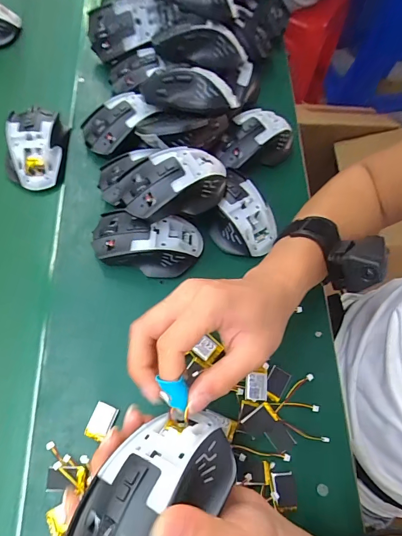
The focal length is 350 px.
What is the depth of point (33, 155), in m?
0.406
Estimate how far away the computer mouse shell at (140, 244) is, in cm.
37.9
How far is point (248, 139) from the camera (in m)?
0.411
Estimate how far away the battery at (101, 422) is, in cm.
32.7
